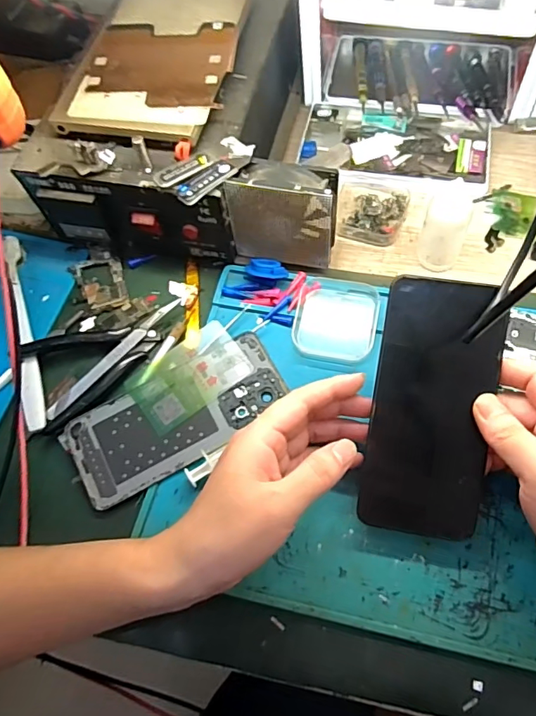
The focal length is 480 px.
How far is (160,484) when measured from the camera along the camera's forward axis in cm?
34.7

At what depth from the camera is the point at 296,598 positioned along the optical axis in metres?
0.305

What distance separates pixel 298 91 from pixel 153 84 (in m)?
0.187

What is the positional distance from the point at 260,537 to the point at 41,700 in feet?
3.706

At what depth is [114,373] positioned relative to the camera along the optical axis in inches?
15.31

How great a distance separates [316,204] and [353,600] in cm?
26.9

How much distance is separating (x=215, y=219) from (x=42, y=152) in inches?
5.59

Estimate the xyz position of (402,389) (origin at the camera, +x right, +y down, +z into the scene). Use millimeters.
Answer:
(84, 20, 298)

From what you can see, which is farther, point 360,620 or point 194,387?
point 194,387

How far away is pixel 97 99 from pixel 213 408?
246 millimetres

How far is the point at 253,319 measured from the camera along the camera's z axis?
0.397 meters

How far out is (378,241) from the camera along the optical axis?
1.403 feet

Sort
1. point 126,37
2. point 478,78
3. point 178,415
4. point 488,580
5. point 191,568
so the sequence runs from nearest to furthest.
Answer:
point 191,568
point 488,580
point 178,415
point 126,37
point 478,78

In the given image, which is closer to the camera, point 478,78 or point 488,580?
point 488,580

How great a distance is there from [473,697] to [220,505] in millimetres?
186

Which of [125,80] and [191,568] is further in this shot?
[125,80]

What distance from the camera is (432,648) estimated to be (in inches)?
11.17

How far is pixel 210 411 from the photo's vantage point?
364 millimetres

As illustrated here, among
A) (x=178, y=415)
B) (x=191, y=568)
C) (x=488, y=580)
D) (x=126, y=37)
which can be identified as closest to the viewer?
(x=191, y=568)

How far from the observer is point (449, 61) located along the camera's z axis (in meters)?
0.503

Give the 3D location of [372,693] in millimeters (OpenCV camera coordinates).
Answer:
(63, 201, 281)

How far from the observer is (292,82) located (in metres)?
0.505

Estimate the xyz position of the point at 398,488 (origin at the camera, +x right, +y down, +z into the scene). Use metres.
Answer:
(0.082, 0.082, 0.297)
